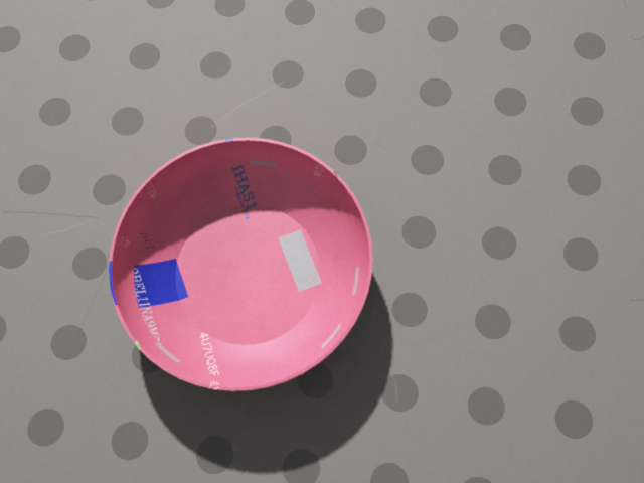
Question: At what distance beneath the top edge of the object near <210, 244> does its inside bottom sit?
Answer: Around 0.020 meters

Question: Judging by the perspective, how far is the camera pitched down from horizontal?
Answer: Around 72 deg

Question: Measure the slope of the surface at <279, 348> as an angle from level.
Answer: Around 29 deg

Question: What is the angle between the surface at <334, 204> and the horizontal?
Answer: Around 48 deg

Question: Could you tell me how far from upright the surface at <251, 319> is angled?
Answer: Around 90 deg

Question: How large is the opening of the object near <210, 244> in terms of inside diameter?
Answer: Around 0.089 meters

